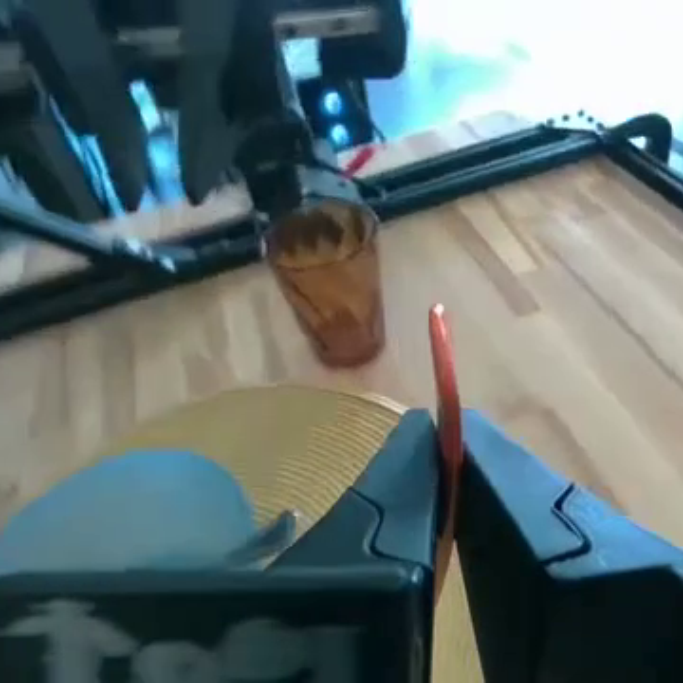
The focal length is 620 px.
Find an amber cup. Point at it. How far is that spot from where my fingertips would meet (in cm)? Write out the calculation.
Where the fingertips would meet: at (455, 443), depth ≈ 10.9 cm
Amber cup: at (319, 243), depth ≈ 50.1 cm
Forward = object depth − fingertip depth = 50.1 − 10.9 = 39.2 cm
Right of the fingertips ≈ -7.2 cm
Down from the fingertips ≈ -9.4 cm
Straight-line distance = √(forward² + right² + down²) = √(39.2² + (-7.2)² + (-9.4)²) = 40.9 cm
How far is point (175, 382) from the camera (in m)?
0.527
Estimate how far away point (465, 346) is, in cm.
50.7
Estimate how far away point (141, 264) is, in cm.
60.0
